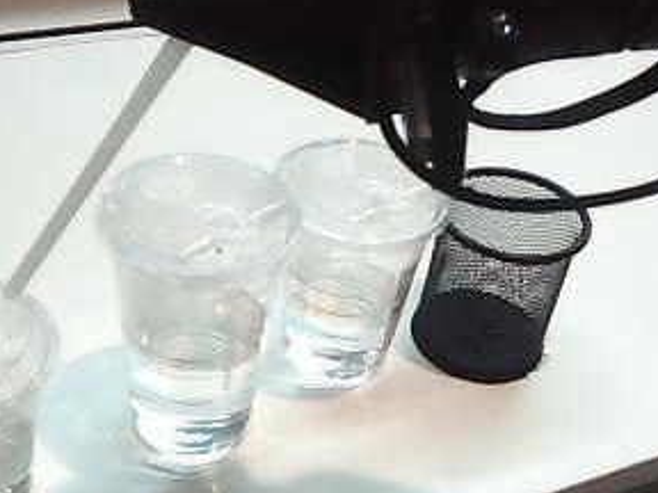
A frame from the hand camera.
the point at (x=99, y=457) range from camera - 54.7 cm
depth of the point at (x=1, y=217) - 69.7 cm
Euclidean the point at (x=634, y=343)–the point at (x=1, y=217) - 42.6 cm
